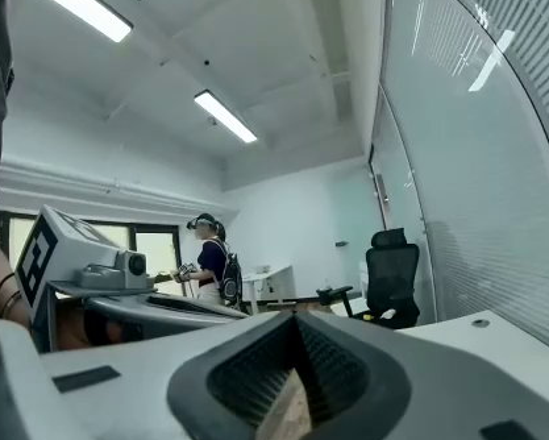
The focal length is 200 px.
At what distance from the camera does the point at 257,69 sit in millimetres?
2230

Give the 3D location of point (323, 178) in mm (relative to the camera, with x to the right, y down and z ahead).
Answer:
(863, -741, 3441)

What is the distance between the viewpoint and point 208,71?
82.21 inches

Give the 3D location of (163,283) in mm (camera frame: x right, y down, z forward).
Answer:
(-1808, 1036, 3039)

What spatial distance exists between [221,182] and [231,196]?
41.6 centimetres

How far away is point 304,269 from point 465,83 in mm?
3347

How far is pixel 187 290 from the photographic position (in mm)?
3281

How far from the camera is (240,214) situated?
4071 mm

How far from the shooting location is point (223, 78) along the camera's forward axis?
7.503 ft

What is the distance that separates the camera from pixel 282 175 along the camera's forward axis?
376.4 cm

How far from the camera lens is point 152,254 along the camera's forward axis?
2.952 metres

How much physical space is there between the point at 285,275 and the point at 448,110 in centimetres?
342.3

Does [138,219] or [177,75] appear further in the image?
[138,219]

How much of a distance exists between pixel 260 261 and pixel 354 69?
11.396 ft

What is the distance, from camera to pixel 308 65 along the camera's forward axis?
2.255m

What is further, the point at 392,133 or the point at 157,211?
the point at 157,211

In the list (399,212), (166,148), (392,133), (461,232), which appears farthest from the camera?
(166,148)
